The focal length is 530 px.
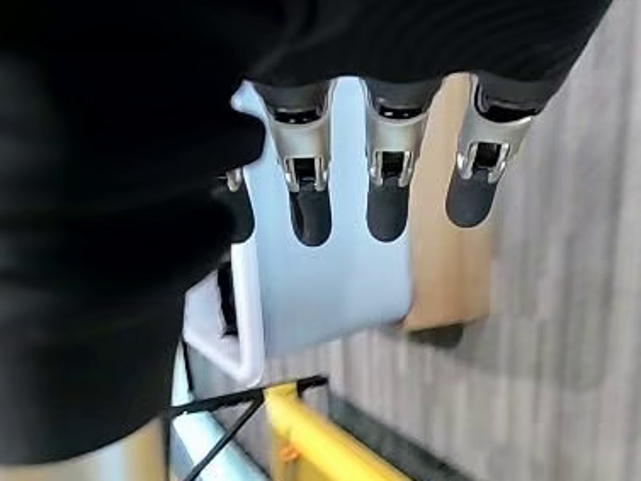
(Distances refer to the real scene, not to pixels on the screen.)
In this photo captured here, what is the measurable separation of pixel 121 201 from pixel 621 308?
28.13 inches

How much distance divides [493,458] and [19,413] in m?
0.942

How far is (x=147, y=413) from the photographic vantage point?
0.082 meters

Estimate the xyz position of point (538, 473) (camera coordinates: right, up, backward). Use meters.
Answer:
(0.344, -0.367, -0.790)

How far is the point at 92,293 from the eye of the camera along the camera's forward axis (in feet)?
0.216

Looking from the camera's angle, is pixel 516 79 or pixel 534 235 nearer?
pixel 516 79

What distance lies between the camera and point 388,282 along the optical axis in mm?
815

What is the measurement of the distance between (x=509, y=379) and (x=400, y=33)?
846mm

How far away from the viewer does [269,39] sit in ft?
0.230

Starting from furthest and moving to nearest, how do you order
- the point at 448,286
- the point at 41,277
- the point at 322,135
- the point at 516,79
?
the point at 448,286 > the point at 322,135 > the point at 516,79 > the point at 41,277

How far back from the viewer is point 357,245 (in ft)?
2.528

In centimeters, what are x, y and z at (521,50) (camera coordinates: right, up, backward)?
(3.1, 2.9, -8.6)

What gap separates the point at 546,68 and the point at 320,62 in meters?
0.039

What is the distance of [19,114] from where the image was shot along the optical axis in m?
0.058

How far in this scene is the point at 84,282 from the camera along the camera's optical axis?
65mm

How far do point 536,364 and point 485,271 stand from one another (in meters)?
0.172

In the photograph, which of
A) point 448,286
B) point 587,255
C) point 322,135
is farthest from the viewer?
point 448,286

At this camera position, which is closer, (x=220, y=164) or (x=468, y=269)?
(x=220, y=164)

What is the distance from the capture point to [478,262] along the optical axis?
88.0 cm

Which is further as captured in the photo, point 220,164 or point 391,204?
point 391,204

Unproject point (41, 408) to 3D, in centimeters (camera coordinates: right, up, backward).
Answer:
(-3.7, -2.3, -7.2)

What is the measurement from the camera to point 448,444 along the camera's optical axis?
98.9 cm

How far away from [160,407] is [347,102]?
27.01 inches
